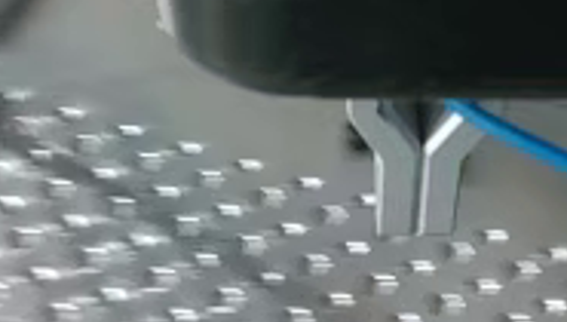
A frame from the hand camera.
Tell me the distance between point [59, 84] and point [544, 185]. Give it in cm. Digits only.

16.5

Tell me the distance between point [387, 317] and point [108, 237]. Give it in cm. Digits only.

8.4

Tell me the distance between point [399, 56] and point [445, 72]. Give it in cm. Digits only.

0.5

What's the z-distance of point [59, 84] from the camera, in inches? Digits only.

12.5

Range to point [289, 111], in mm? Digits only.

316

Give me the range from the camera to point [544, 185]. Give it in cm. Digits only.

30.2

